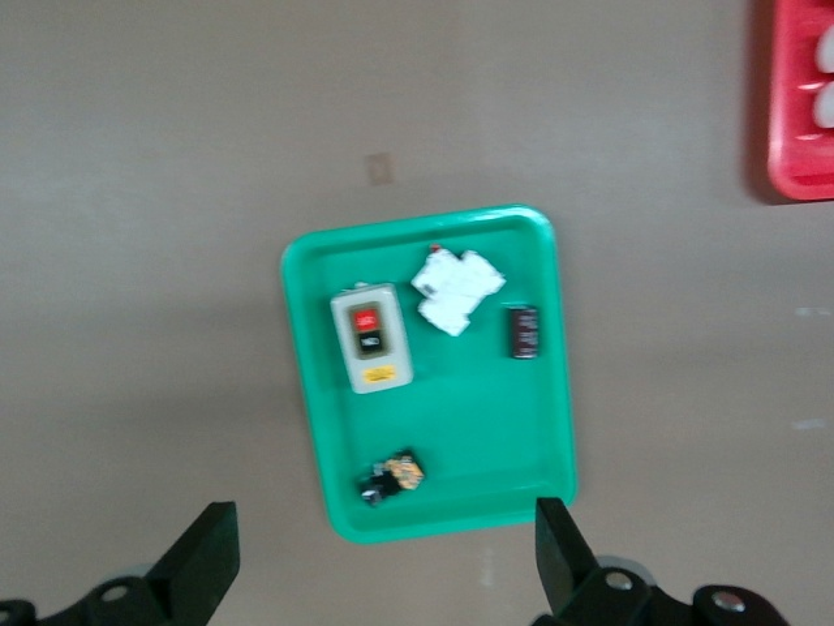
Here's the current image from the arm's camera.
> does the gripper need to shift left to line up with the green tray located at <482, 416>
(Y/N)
N.
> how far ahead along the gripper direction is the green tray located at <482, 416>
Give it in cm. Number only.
37.1
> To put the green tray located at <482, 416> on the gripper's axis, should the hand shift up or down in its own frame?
down
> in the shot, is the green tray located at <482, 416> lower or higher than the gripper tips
Higher.
